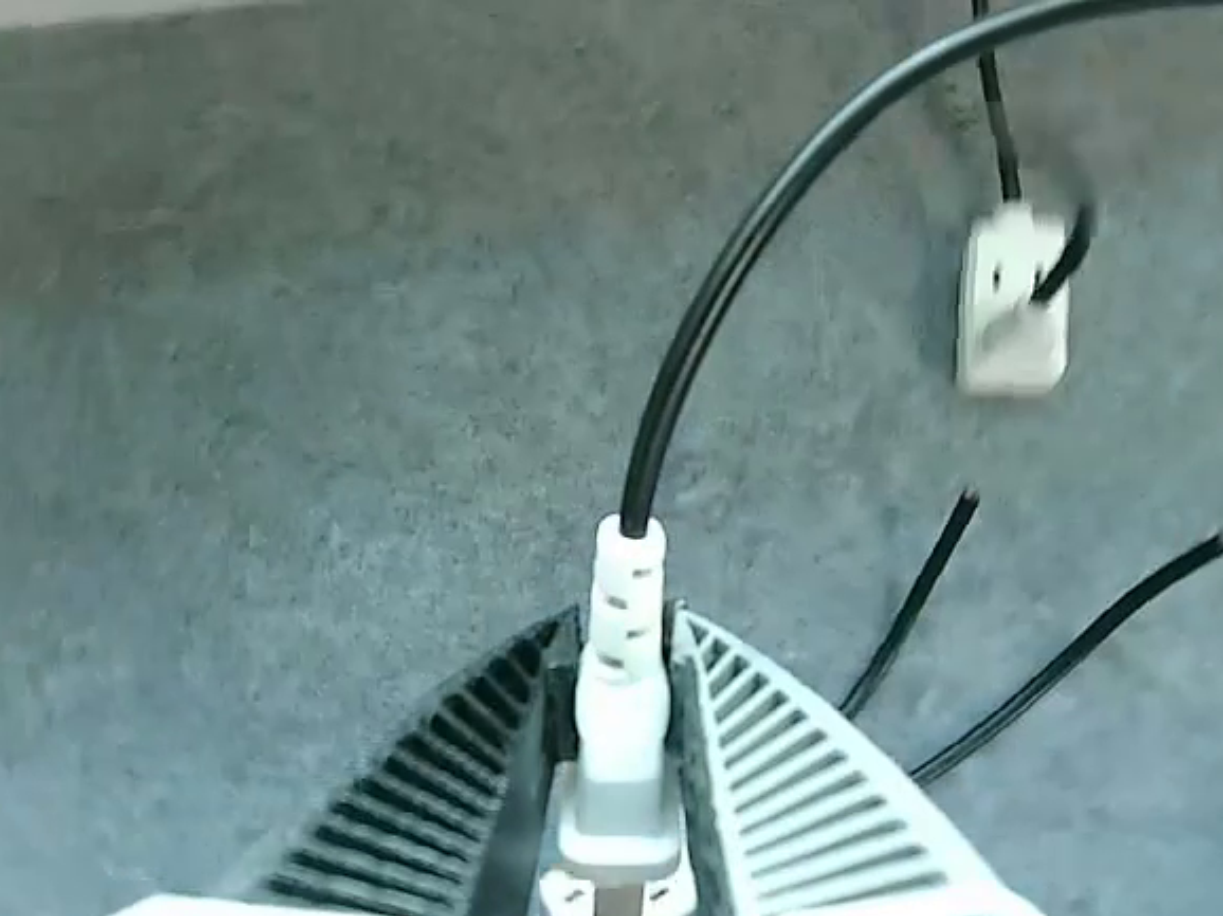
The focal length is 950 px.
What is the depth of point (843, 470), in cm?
30.5
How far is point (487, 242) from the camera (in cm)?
34.1
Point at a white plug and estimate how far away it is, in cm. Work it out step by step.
Position in the image: (1010, 337)
Edge pixels: (1012, 204), (1012, 394)
Apparent size = 394 − 204 = 190 px
Real size ≈ 6.1 cm
Distance = focal length × real size / apparent size = 950 × 6.1 / 190 = 30.5 cm
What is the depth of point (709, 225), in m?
0.33
